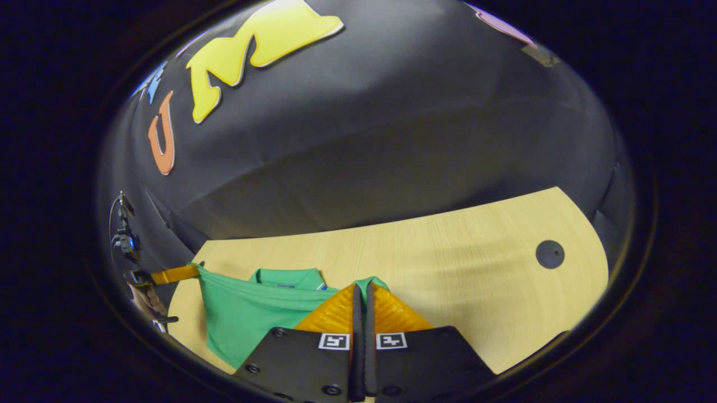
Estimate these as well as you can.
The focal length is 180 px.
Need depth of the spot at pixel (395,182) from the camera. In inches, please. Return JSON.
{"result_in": 10.2}
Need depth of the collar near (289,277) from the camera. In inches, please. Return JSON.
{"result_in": 10.4}
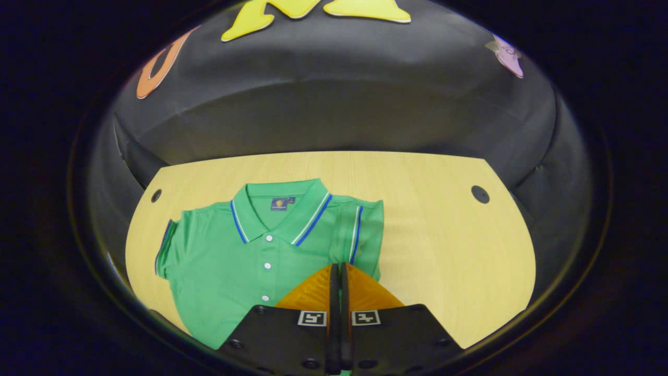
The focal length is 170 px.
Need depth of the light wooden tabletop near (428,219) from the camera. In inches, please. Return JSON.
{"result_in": 9.4}
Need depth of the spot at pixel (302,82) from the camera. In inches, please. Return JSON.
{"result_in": 8.9}
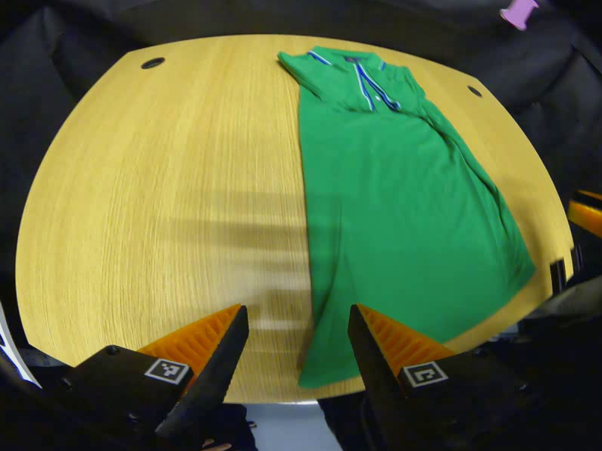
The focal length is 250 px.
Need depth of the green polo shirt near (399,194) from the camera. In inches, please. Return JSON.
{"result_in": 9.8}
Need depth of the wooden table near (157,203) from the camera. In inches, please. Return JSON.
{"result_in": 8.3}
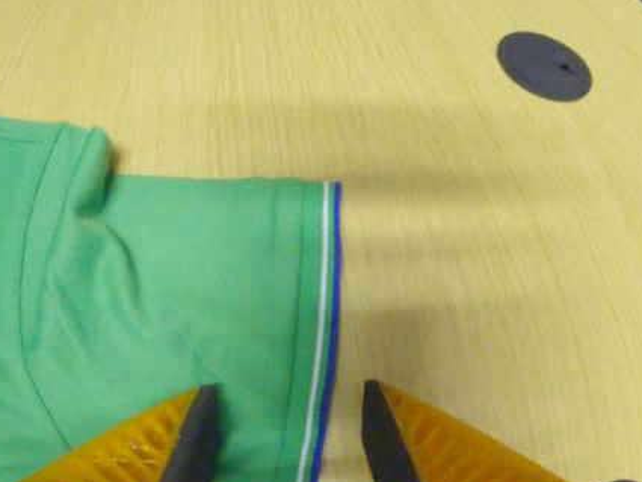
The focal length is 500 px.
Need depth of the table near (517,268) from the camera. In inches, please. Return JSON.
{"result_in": 6.7}
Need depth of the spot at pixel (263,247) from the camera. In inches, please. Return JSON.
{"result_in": 6.7}
